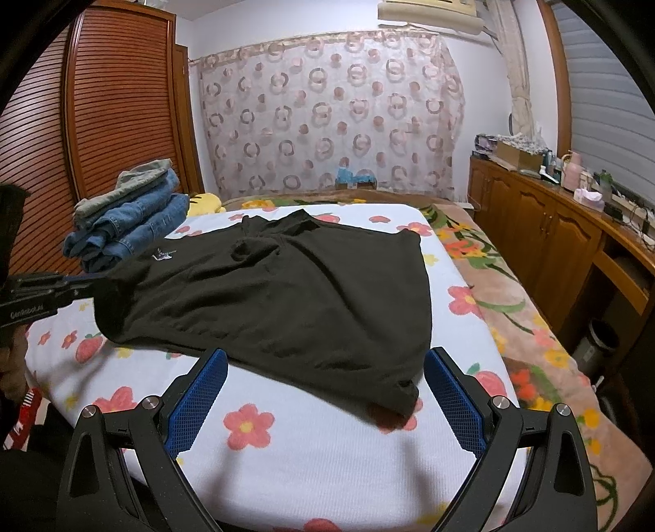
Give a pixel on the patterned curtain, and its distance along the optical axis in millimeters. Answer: (328, 119), 1738 mm
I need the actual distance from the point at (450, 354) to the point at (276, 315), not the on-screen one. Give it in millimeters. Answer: about 149 mm
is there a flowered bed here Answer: yep
